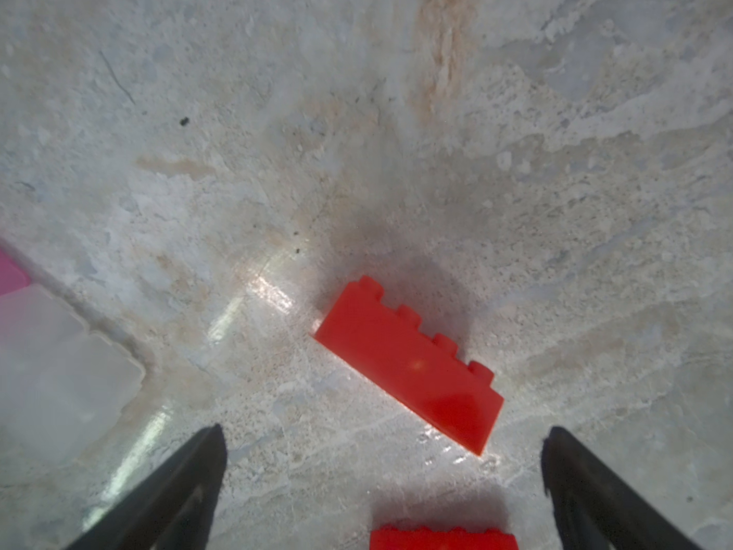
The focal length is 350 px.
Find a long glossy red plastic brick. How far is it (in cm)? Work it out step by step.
Pixel: (413, 364)
Endpoints: (336, 303), (495, 421)
Size in the image = √((495 − 336)² + (421 − 303)²) = 198 px
True size ≈ 6.3 cm
Distance = focal length × true size ÷ size in the image = 350 × 6.3 ÷ 198 = 11.1 cm
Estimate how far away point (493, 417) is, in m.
0.11
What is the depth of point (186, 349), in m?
0.15
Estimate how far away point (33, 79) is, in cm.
12.6
